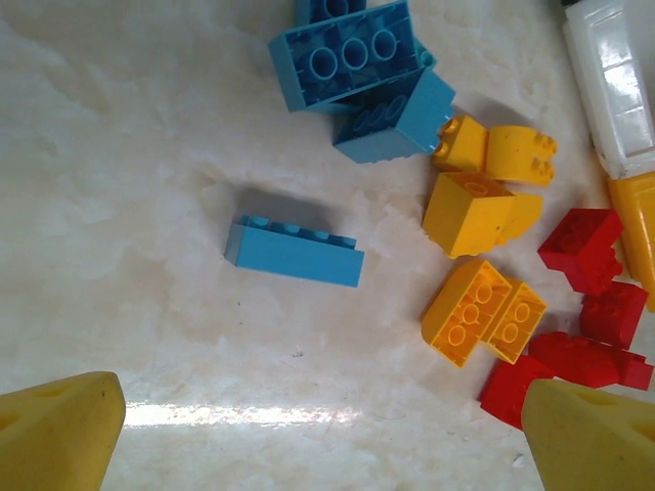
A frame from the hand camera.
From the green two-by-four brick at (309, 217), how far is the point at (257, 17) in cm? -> I don't see a green two-by-four brick.
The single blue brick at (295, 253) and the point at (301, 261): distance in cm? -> About 0.5 centimeters, straight-line.
